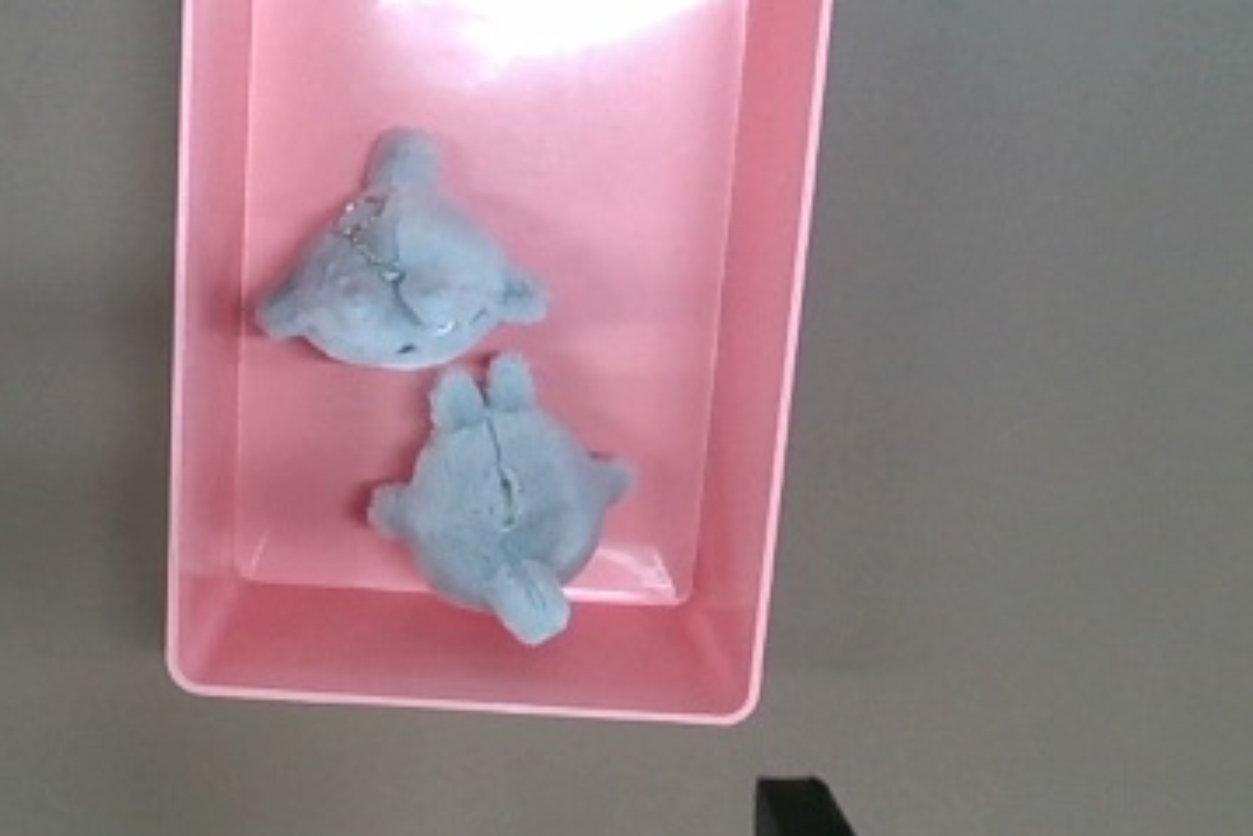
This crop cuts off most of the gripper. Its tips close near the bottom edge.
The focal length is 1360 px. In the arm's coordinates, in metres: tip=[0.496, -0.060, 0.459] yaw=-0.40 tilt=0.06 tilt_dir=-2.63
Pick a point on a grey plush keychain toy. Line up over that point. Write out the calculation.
Grey plush keychain toy: at (404, 281)
Spot straight below the gripper: (442, 304)
Error right in the picture ≈ -0.016 m
Error up in the picture ≈ 0.010 m
Picture right, in the arm's axes = (cos(yaw), sin(yaw)) = (cos(-0.40), sin(-0.40)) = (0.921, -0.389)
Picture up, in the arm's axes = (-sin(yaw), cos(yaw)) = (0.389, 0.921)
Move = error right × picture right + error up × picture up = -0.016 × (0.921, -0.389) + 0.010 × (0.389, 0.921) = (-0.011, 0.015) m
Goal = tip + move = (0.496, -0.060) + (-0.011, 0.015) = (0.485, -0.045) m
Length of the move = √((-0.011)² + 0.015²) = 0.019 m
Already lined up (within 0.02 m)? 0.019 < 0.02, so yes
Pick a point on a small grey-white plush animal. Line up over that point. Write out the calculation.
Small grey-white plush animal: at (502, 508)
Spot straight below the gripper: (442, 304)
Error right in the picture ≈ 0.024 m
Error up in the picture ≈ -0.087 m
Picture right, in the arm's axes = (cos(yaw), sin(yaw)) = (cos(-0.40), sin(-0.40)) = (0.921, -0.389)
Picture up, in the arm's axes = (-sin(yaw), cos(yaw)) = (0.389, 0.921)
Move = error right × picture right + error up × picture up = 0.024 × (0.921, -0.389) + (-0.087) × (0.389, 0.921) = (-0.012, -0.089) m
Goal = tip + move = (0.496, -0.060) + (-0.012, -0.089) = (0.484, -0.149) m
Length of the move = √((-0.012)² + (-0.089)²) = 0.090 m
Already lined up (within 0.02 m)? 0.090 ≥ 0.02, so no
